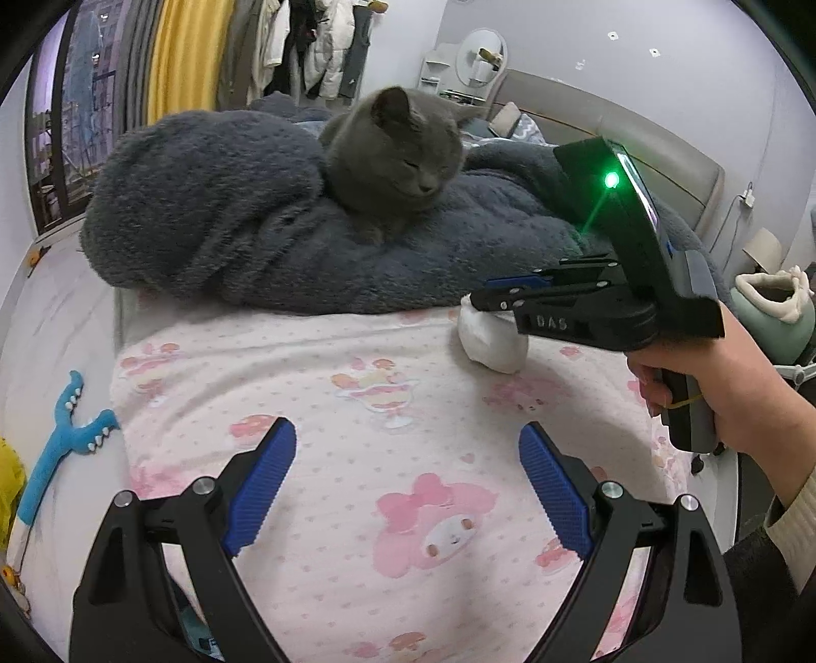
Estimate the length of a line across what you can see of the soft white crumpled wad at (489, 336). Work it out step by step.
Real size ≈ 5.7 cm
Edges: (457, 325), (527, 350)
Apparent size = √((527 - 457)² + (350 - 325)²) = 74 px
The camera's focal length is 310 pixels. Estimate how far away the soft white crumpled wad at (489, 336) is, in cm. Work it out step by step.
Depth = focal length · real size / apparent size = 310 · 5.7 / 74 = 23.9 cm
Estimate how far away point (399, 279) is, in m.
0.25
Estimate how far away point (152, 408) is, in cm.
14.8
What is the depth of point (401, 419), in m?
0.18
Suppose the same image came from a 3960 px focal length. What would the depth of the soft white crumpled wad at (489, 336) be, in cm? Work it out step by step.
Depth = focal length · real size / apparent size = 3960 · 5.7 / 74 = 305.0 cm
